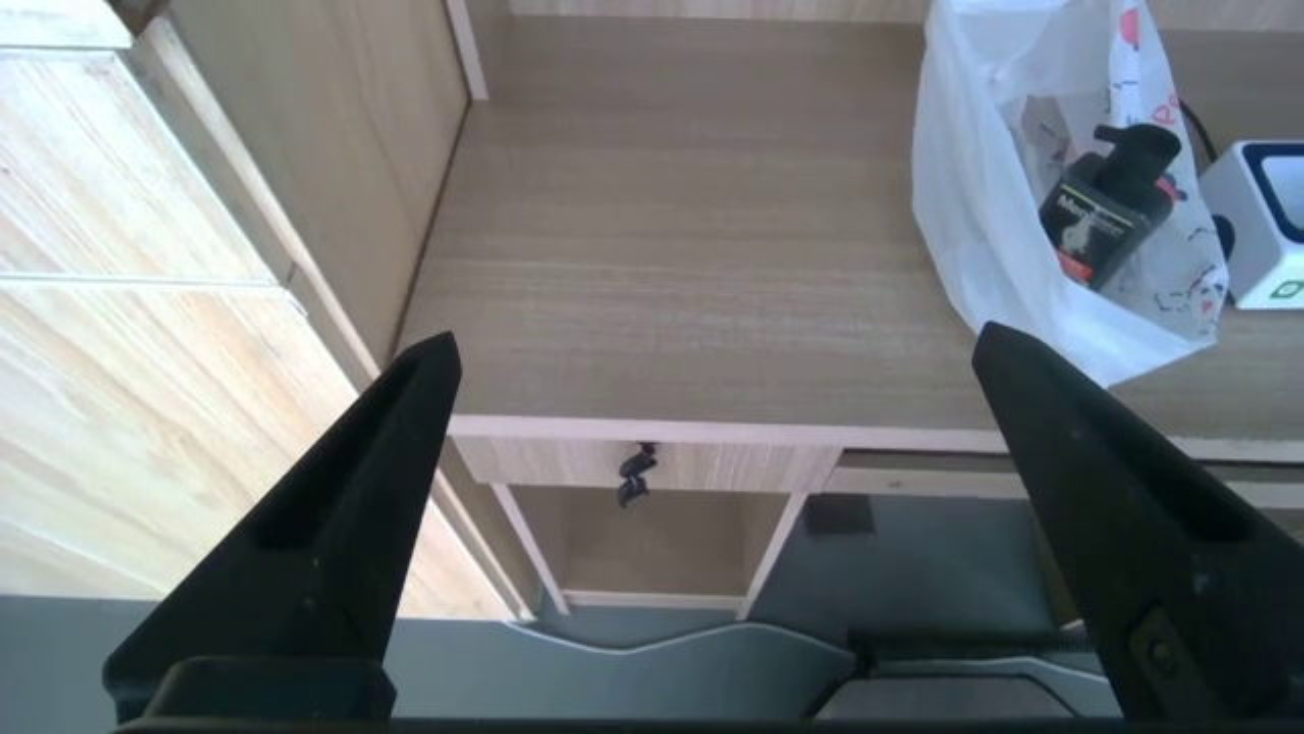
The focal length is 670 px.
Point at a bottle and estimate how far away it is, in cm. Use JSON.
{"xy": [1107, 204], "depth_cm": 42.1}
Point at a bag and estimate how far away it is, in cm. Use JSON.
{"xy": [1044, 68], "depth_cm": 57.6}
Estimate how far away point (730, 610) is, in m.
1.08
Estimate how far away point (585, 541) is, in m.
1.01
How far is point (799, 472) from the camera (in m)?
0.54
